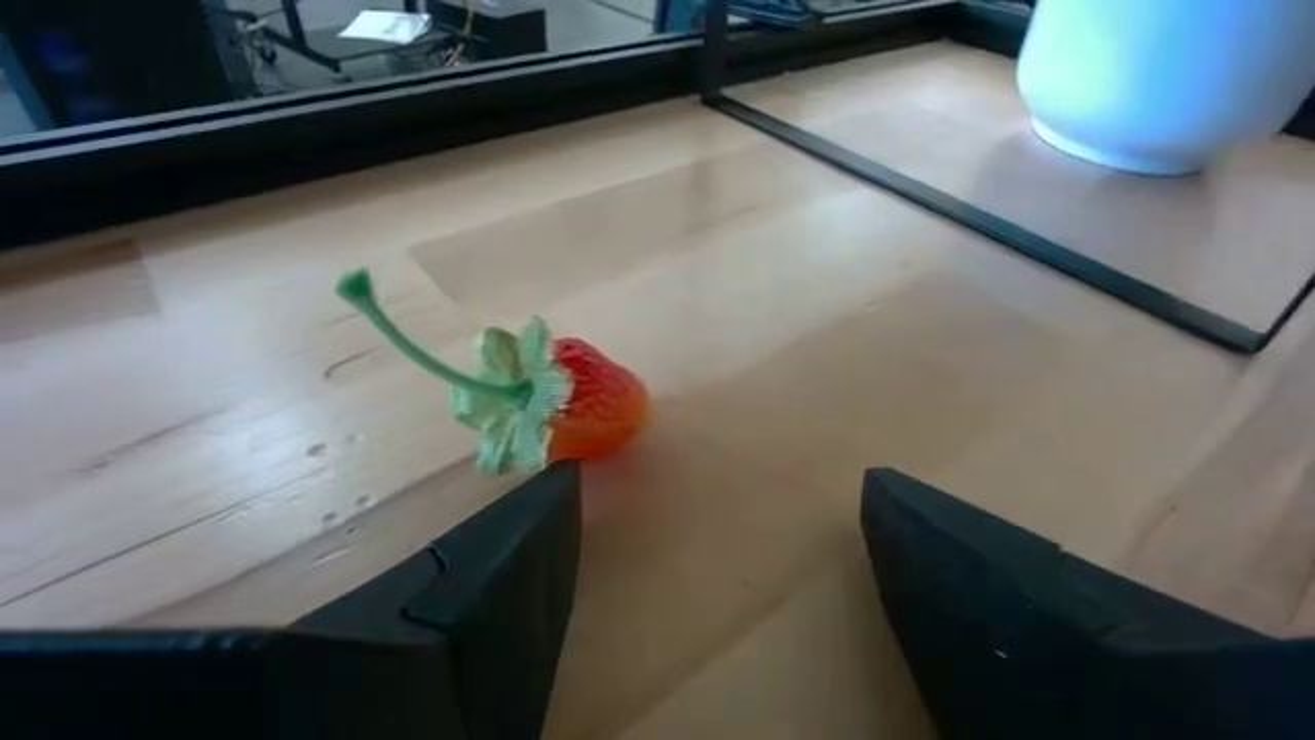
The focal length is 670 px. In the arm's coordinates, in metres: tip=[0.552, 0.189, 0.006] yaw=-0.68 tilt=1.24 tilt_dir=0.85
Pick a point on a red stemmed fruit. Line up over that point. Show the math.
Red stemmed fruit: pixel (590, 403)
Spot straight below the gripper: (714, 535)
Error right in the picture ≈ -0.024 m
Error up in the picture ≈ 0.017 m
Picture right, in the arm's axes = (cos(yaw), sin(yaw)) = (cos(-0.68), sin(-0.68)) = (0.778, -0.629)
Picture up, in the arm's axes = (-sin(yaw), cos(yaw)) = (0.629, 0.778)
Move = error right × picture right + error up × picture up = -0.024 × (0.778, -0.629) + 0.017 × (0.629, 0.778) = (-0.008, 0.028) m
New position = tip + move = (0.552, 0.189) + (-0.008, 0.028) = (0.544, 0.217) m
Length of the move = √((-0.008)² + 0.028²) = 0.029 m
Lined up before the move (within 0.02 m)? 0.029 ≥ 0.02, so no
